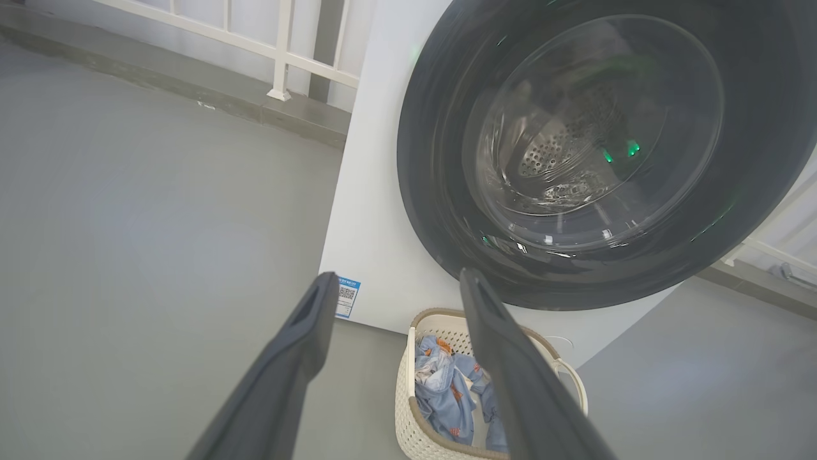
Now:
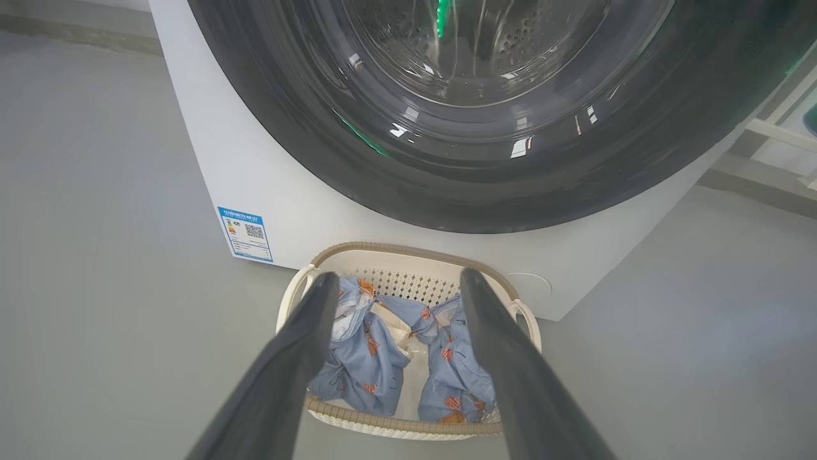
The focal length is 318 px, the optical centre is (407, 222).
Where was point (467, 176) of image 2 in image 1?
[549, 271]
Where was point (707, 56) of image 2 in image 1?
[706, 221]
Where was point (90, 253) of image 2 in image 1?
[174, 302]
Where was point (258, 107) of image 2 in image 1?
[417, 213]
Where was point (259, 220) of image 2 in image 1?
[357, 285]
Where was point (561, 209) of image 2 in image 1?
[606, 298]
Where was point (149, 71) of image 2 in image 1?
[183, 111]
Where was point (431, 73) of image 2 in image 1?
[525, 195]
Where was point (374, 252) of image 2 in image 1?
[450, 316]
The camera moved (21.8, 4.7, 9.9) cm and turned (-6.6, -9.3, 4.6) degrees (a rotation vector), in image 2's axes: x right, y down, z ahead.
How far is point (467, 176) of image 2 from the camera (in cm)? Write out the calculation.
Match in image 1: (549, 271)
Lens distortion: small
With the camera's turn undone = (549, 271) rotated by (6.6, 9.3, -4.6) degrees = (617, 222)
Parallax in x = 617 - 467 = 150 px
Pixels from centre = 617 - 407 = 210 px
Depth = (focal length * move right - pixels from centre * move ahead) / parallax = (318 * 21.8 - 210 * 9.9) / 150 = (6932.4 - 2079) / 150 = 4853.4 / 150 = 32.4 cm
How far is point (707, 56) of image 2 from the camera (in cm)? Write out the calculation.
Match in image 1: (706, 221)
Lens distortion: too large to triangulate
Depth ≈ 22.5 cm
